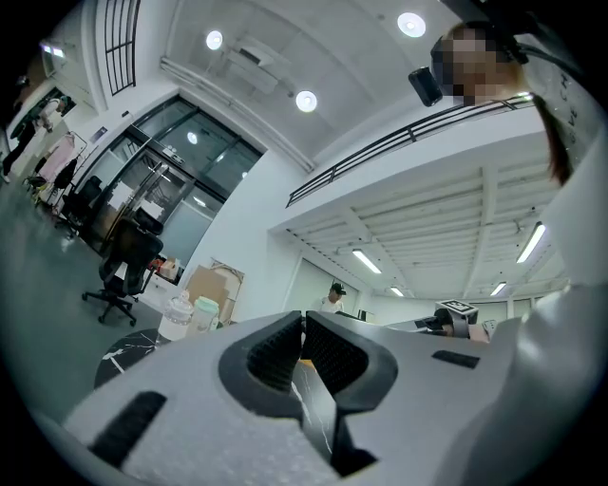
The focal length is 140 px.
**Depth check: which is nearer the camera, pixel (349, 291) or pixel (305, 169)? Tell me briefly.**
Looks like pixel (305, 169).

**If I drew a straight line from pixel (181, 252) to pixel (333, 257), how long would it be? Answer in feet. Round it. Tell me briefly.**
Roughly 13 feet in a straight line.

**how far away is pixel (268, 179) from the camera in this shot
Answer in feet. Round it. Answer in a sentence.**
That's 12 feet.

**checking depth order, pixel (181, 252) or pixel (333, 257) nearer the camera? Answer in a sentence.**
Pixel (181, 252) is in front.

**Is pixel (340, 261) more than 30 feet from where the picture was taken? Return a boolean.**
false

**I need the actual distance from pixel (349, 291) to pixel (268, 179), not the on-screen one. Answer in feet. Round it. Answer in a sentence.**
It comes to 15 feet.

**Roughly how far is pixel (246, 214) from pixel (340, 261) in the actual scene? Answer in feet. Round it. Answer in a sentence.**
I get 10 feet.

